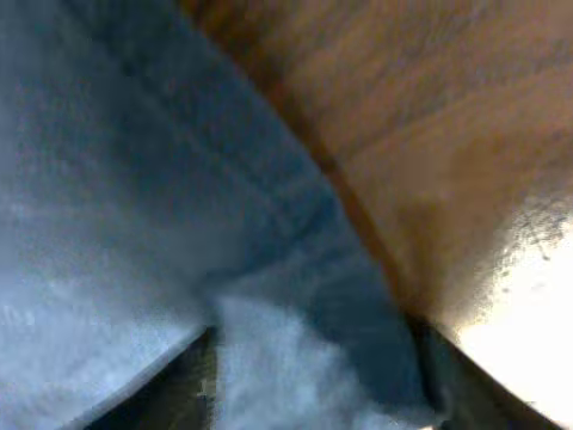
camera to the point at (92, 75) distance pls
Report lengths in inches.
2.8
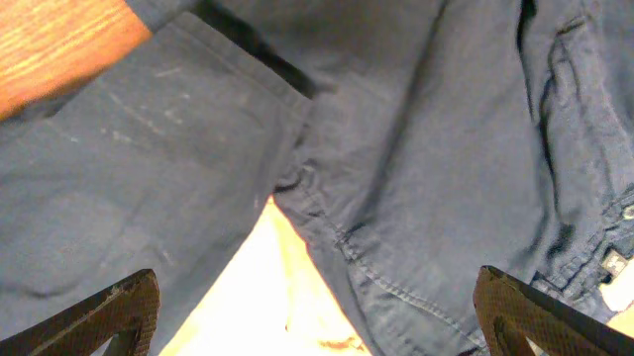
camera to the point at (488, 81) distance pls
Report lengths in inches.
8.3
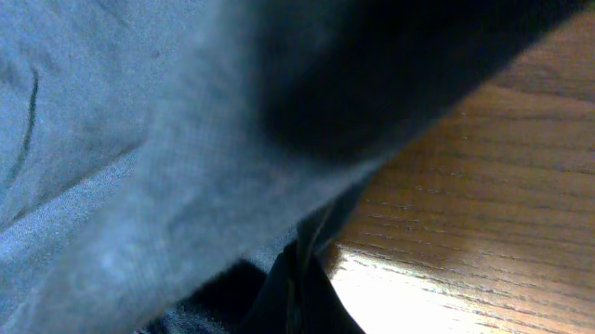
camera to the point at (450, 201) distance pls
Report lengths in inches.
3.6
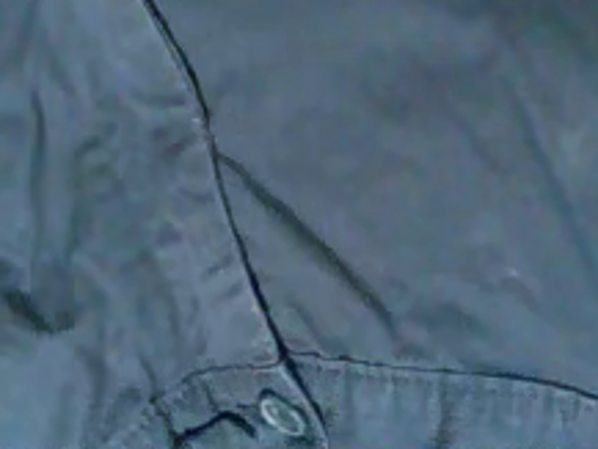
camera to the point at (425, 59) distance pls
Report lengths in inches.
9.3
